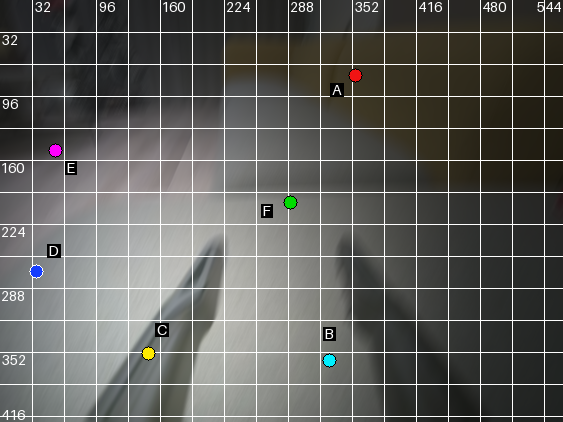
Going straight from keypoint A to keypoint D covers 136.3 cm.
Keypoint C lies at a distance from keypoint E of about 231.4 cm.
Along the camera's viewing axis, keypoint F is 46.5 cm out.
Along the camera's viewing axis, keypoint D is 31.4 cm out.
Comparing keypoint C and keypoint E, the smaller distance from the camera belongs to keypoint C.
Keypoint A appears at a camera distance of 131.9 cm.
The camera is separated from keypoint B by 22.1 cm.
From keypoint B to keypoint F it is 27.9 cm.
